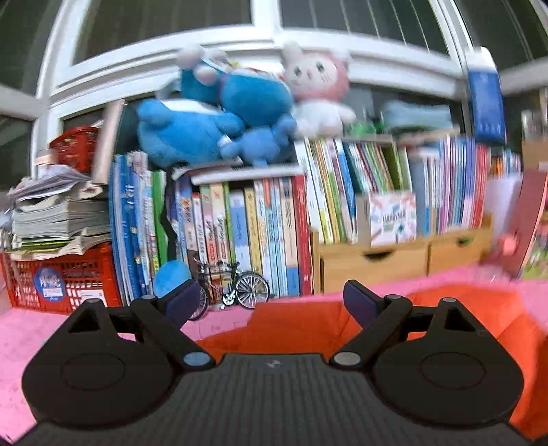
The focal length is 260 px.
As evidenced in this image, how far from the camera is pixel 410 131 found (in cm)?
50.6

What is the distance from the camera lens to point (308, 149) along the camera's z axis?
48.8 cm

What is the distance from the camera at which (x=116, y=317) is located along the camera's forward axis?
0.254ft

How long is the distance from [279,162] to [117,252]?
0.34m

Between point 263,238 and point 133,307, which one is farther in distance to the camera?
point 263,238

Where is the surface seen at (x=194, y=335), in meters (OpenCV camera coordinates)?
(-0.118, 0.169, 0.346)

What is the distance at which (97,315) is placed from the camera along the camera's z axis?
70mm

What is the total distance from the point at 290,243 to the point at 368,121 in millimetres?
380

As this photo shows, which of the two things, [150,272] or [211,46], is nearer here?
[150,272]

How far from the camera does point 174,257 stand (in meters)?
0.41

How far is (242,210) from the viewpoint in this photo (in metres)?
0.48

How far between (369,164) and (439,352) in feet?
1.66

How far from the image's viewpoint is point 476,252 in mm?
469

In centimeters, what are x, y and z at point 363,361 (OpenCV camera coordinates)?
(2.4, 3.6, 5.8)

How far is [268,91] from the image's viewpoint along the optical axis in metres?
0.42

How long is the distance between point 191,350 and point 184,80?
19.54 inches

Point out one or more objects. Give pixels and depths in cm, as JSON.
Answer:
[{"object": "pink cover", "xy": [219, 320], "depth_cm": 39.0}]

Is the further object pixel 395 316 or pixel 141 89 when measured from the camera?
pixel 141 89
